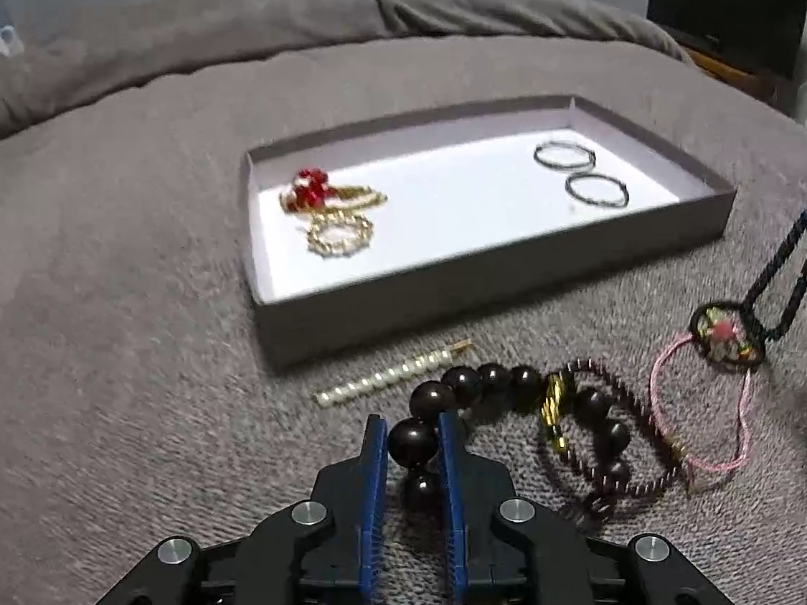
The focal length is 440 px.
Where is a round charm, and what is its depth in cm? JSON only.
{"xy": [727, 337], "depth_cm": 17.9}
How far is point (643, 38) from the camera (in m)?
0.789
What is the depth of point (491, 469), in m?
0.093
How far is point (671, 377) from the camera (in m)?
0.175
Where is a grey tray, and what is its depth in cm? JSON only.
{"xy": [486, 275], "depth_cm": 18.8}
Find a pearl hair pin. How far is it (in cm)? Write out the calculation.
Position in the image: (389, 376)
Edge pixels: (316, 404), (470, 347)
Size in pixels = √((470 − 316)² + (404 − 347)²) = 164 px
True size ≈ 6.8 cm
Distance = focal length × true size / size in pixels = 440 × 6.8 / 164 = 18.2 cm
